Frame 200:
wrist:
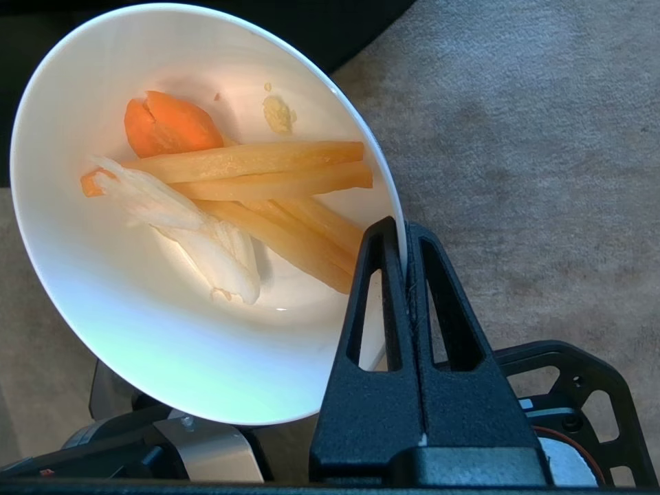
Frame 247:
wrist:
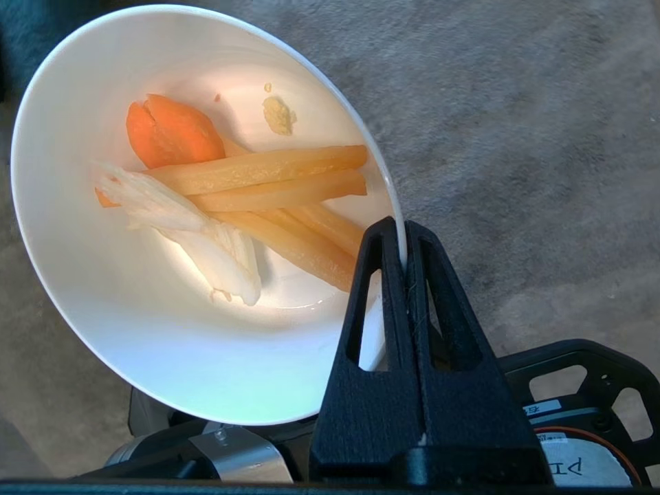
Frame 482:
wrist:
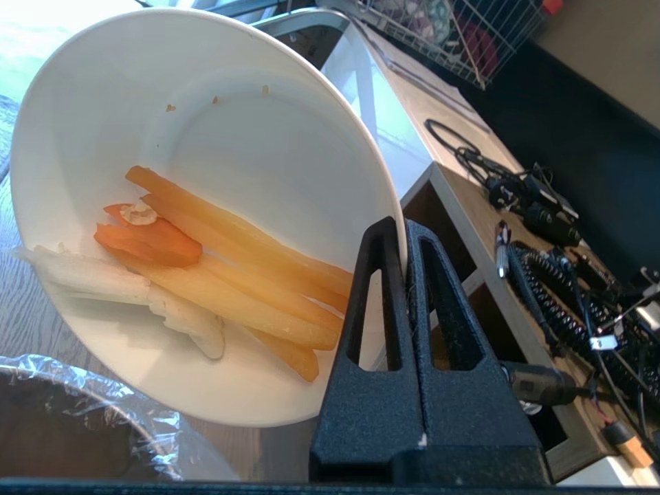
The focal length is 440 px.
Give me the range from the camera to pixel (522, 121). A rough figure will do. 38 inches
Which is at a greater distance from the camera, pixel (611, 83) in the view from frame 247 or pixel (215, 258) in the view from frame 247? pixel (611, 83) in the view from frame 247
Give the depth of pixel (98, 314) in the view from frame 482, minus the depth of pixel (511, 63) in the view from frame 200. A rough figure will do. -20 inches
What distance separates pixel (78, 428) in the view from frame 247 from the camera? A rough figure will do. 41 inches
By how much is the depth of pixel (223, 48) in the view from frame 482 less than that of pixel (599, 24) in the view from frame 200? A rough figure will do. 20 inches
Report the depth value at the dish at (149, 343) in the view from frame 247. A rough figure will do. 6 inches
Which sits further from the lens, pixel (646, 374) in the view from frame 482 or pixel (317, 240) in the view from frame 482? pixel (646, 374) in the view from frame 482
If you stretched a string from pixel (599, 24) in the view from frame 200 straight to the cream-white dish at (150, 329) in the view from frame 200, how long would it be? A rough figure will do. 29 inches
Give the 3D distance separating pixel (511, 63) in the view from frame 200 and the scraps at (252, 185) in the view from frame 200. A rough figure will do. 26 inches
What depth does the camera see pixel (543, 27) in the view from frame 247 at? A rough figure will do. 25 inches
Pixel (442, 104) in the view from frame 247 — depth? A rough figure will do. 27 inches
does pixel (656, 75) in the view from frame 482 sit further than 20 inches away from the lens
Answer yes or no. yes
